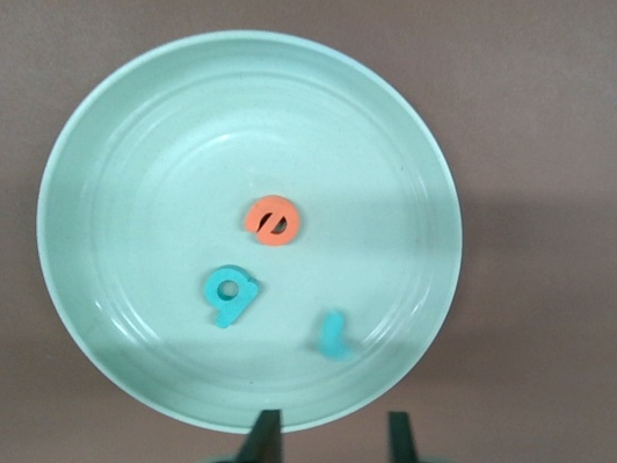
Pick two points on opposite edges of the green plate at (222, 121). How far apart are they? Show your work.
Actual span ≈ 19.6 cm
Edges: (37, 232), (461, 232)
Span in the image = 461 − 37 = 424 px
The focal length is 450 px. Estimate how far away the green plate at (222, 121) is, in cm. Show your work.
Depth = focal length × actual span ÷ span in the image = 450 × 19.6 ÷ 424 = 20.8 cm
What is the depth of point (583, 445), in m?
0.31
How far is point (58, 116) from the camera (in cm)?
20.9
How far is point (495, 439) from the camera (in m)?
0.29
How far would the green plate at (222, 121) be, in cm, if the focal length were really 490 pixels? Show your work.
Depth = focal length × actual span ÷ span in the image = 490 × 19.6 ÷ 424 = 22.7 cm
